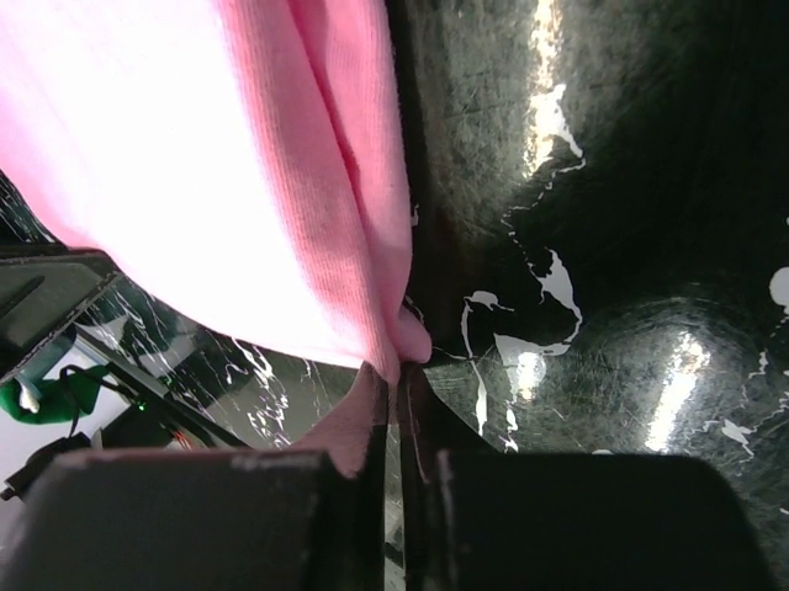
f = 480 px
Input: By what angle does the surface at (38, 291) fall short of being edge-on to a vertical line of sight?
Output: 25°
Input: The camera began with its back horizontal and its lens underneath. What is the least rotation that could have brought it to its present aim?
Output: 57°
